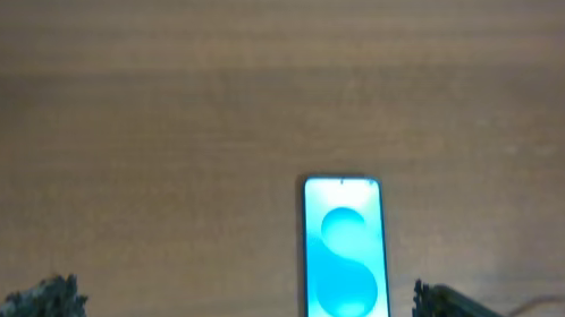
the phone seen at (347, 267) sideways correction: right: 8.4 cm
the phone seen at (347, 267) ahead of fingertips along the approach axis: 19.1 cm
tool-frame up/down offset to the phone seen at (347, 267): down: 15.5 cm
